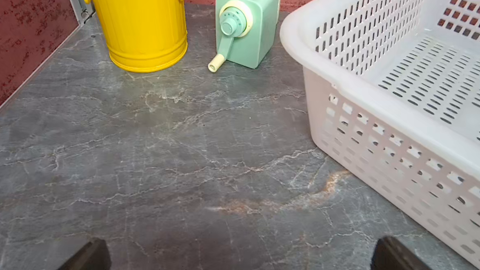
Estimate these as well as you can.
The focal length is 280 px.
In which direction and by how much should the end effector translate sideways to align with the small green sharpener?
0.007 metres to the right.

Would you say the white perforated basket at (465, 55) is less than 0.2 metres from the gripper's fingertips?
(A) No
(B) Yes
A

How deep is the small green sharpener relative to the fingertips, in the gripper's pointing direction?
(A) 0.217 metres
(B) 0.109 metres
A

In its own camera frame, must the tool tip rise or drop to point straight at the small green sharpener?
(A) down
(B) up
B

